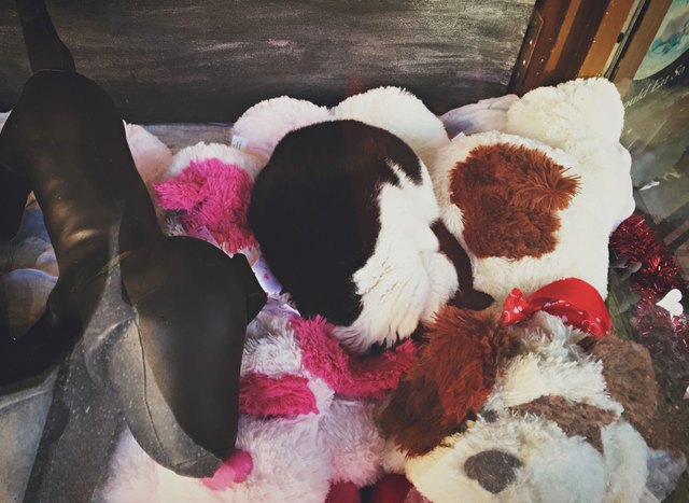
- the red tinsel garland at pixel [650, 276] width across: 65 mm
